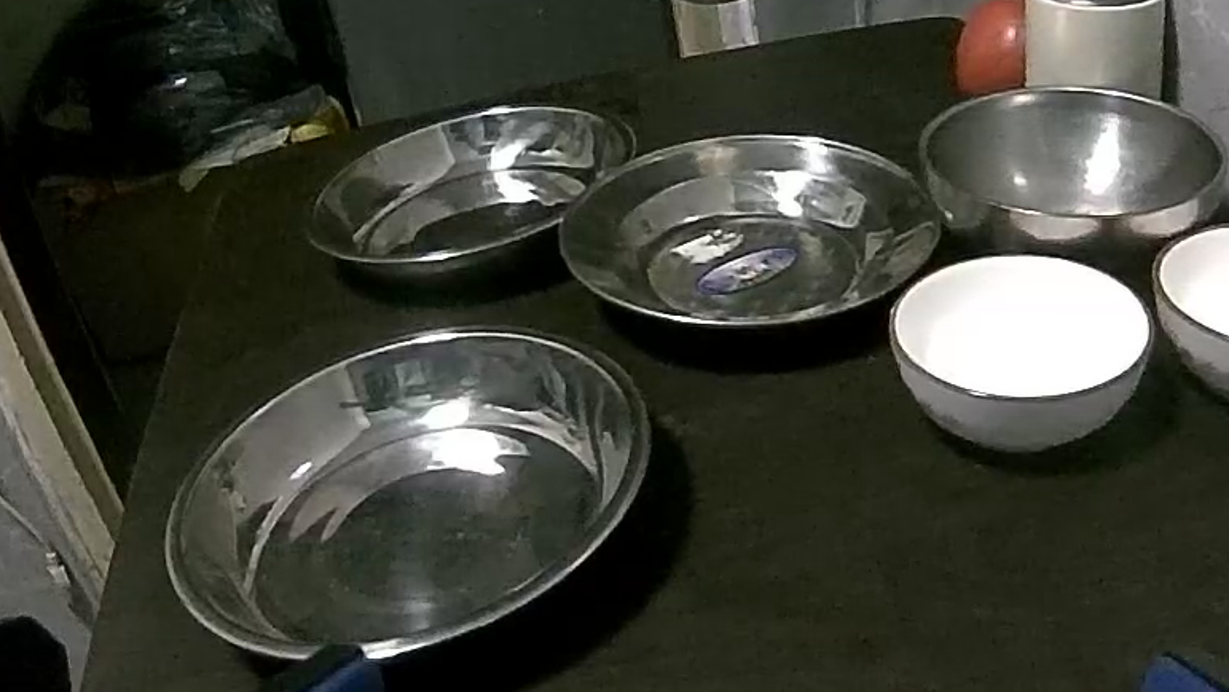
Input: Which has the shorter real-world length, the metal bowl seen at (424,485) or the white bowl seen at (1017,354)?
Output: white bowl
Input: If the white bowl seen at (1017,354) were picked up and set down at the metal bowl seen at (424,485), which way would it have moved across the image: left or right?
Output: left
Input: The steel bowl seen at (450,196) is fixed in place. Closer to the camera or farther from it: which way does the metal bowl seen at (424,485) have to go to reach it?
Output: farther
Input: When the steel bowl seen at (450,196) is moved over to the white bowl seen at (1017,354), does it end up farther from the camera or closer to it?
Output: closer
